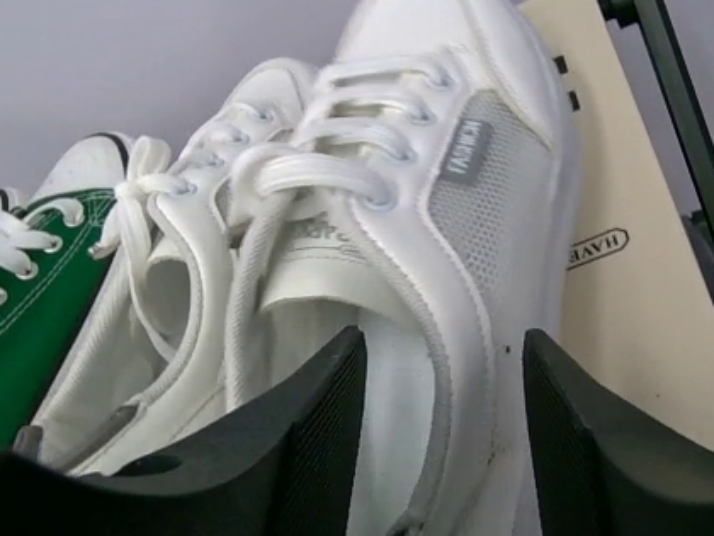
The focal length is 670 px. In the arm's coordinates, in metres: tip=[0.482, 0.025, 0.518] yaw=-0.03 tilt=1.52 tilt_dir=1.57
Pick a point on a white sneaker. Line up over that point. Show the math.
White sneaker: pixel (425, 237)
Going straight down, the gripper lands at: (440, 343)
Error right in the image ≈ -0.001 m
Error up in the image ≈ 0.026 m
Image right, in the arm's axes = (cos(yaw), sin(yaw)) = (cos(-0.03), sin(-0.03)) = (1.000, -0.030)
Image up, in the arm's axes = (-sin(yaw), cos(yaw)) = (0.030, 1.000)
Move = error right × image right + error up × image up = -0.001 × (1.000, -0.030) + 0.026 × (0.030, 1.000) = (0.000, 0.026) m
New position = tip + move = (0.482, 0.025) + (0.000, 0.026) = (0.482, 0.051) m
Length of the move = √(0.000² + 0.026²) = 0.026 m
Lined up before the move (within 0.02 m)? 0.026 ≥ 0.02, so no
